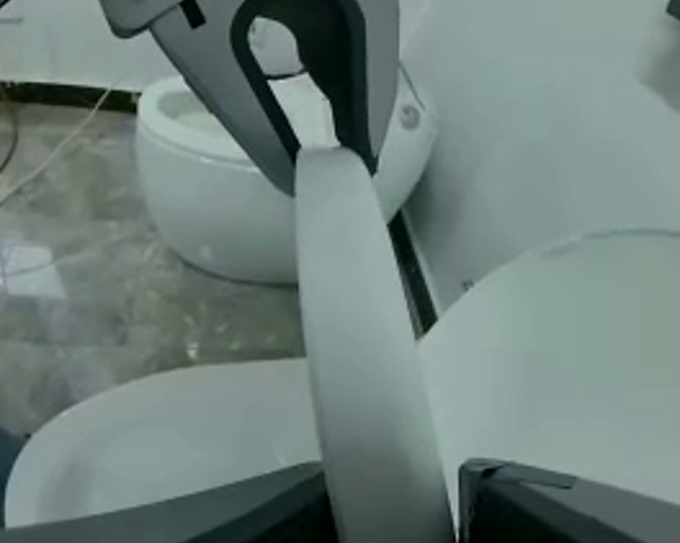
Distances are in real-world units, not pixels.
* **the spot at column 524, row 446 to the spot at column 467, row 160 dist:** 82 centimetres.
* **distant one of the spot at column 665, row 420, the spot at column 524, row 446:** The spot at column 524, row 446.
* **the spot at column 526, row 423 depth:** 35 centimetres.
* **distance camera to the spot at column 467, row 160:** 99 centimetres.
* **true distance the spot at column 292, row 317 to the spot at column 665, row 420:** 92 centimetres.
* **the spot at column 379, row 47 depth:** 16 centimetres.
